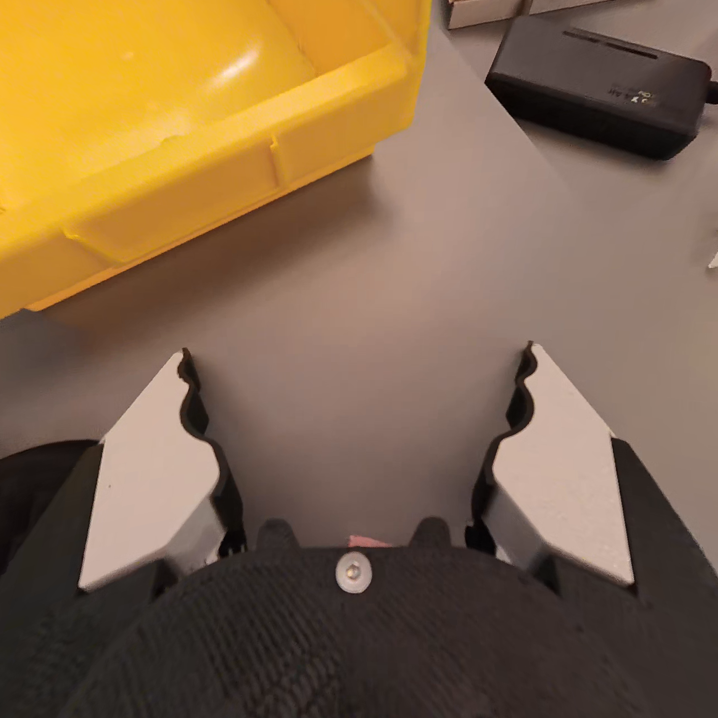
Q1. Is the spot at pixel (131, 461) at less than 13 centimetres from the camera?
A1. yes

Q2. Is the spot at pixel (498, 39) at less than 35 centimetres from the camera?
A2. yes

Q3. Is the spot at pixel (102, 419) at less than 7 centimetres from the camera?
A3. no

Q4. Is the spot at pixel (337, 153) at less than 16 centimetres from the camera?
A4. yes

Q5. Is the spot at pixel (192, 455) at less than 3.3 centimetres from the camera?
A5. no

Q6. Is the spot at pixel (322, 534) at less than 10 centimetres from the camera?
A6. no

